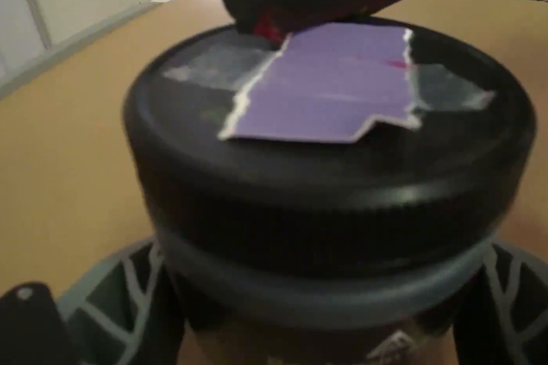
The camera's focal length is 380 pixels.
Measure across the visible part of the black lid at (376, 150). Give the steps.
True size ≈ 6.0 cm
Opposite edges: (133, 153), (530, 149)
Size in pixels = sqrt((530 - 133)^2 + (153 - 149)^2) = 397 px
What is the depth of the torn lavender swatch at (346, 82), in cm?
6.8
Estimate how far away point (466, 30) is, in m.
0.304
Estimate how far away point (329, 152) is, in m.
0.053
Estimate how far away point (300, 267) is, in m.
0.054
